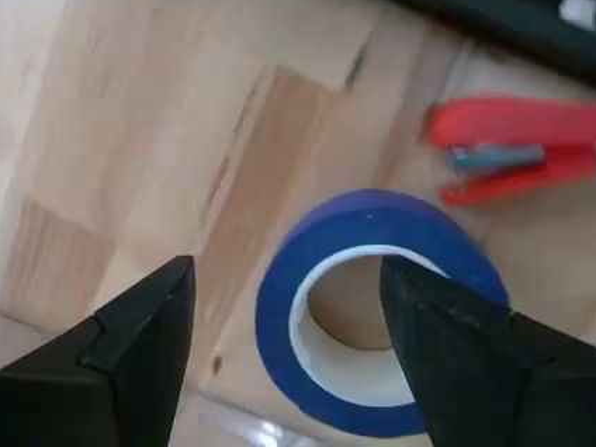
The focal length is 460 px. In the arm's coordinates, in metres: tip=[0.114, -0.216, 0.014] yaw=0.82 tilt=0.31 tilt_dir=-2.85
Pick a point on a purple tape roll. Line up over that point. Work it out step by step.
Purple tape roll: at (363, 221)
Going straight down, the gripper lands at: (300, 261)
Offset right in the image ≈ 0.015 m
Offset up in the image ≈ 0.011 m
Image right, in the arm's axes = (cos(yaw), sin(yaw)) = (cos(0.82), sin(0.82)) = (0.682, 0.731)
Image up, in the arm's axes = (-sin(yaw), cos(yaw)) = (-0.731, 0.682)
Move = offset right × image right + offset up × image up = 0.015 × (0.682, 0.731) + 0.011 × (-0.731, 0.682) = (0.002, 0.018) m
Goal = tip + move = (0.114, -0.216) + (0.002, 0.018) = (0.116, -0.198) m
Distance to move = √(0.002² + 0.018²) = 0.018 m
Lined up to begin with (within 0.02 m)? 0.018 < 0.02, so yes
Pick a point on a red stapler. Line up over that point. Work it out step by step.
Red stapler: at (525, 145)
Going straight down, the gripper lands at: (300, 261)
Offset right in the image ≈ 0.051 m
Offset up in the image ≈ 0.030 m
Image right, in the arm's axes = (cos(yaw), sin(yaw)) = (cos(0.82), sin(0.82)) = (0.682, 0.731)
Image up, in the arm's axes = (-sin(yaw), cos(yaw)) = (-0.731, 0.682)
Move = offset right × image right + offset up × image up = 0.051 × (0.682, 0.731) + 0.030 × (-0.731, 0.682) = (0.013, 0.058) m
Goal = tip + move = (0.114, -0.216) + (0.013, 0.058) = (0.127, -0.158) m
Distance to move = √(0.013² + 0.058²) = 0.059 m
Lined up to begin with (within 0.02 m)? 0.059 ≥ 0.02, so no
